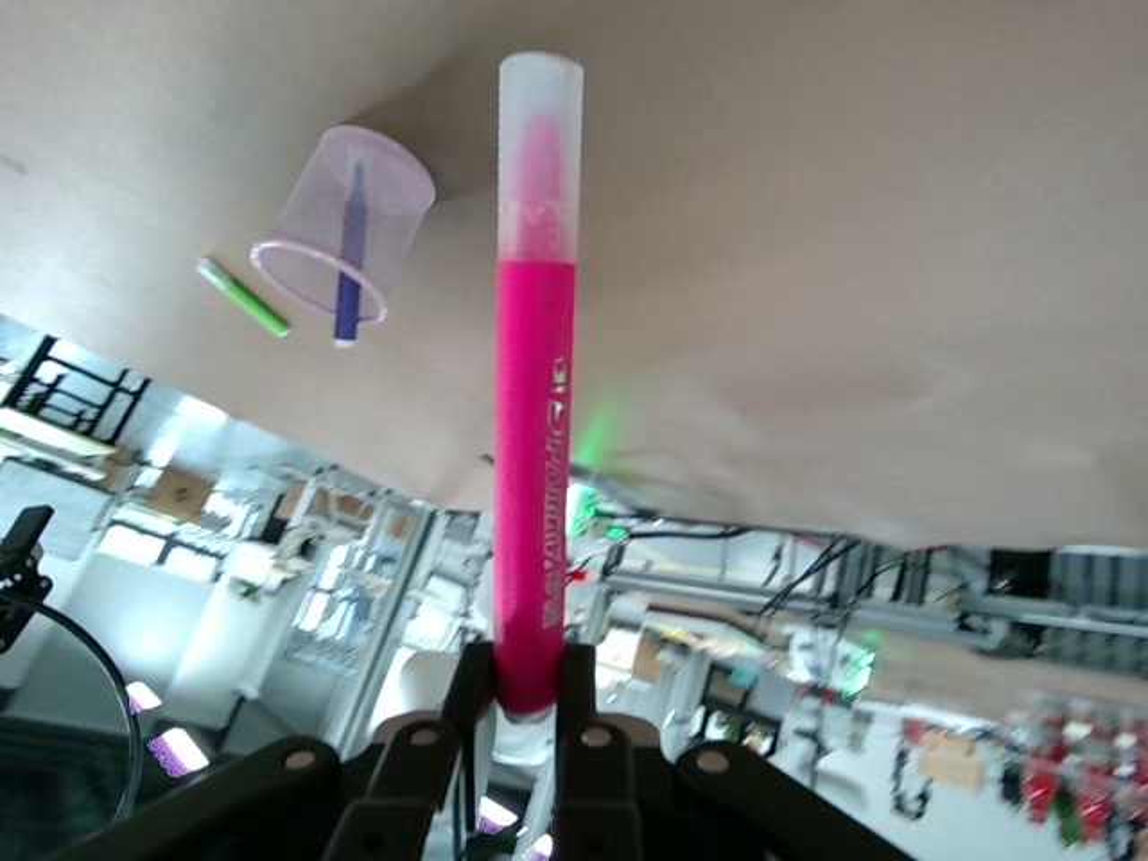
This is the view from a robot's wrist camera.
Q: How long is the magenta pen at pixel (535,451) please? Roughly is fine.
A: It measures roughly 13 cm.
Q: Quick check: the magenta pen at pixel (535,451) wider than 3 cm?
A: No
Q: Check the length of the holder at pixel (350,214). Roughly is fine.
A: 13 cm, roughly.
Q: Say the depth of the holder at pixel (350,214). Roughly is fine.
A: The holder at pixel (350,214) sits about 43 cm away.
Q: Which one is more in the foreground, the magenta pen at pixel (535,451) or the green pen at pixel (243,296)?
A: The magenta pen is in front.
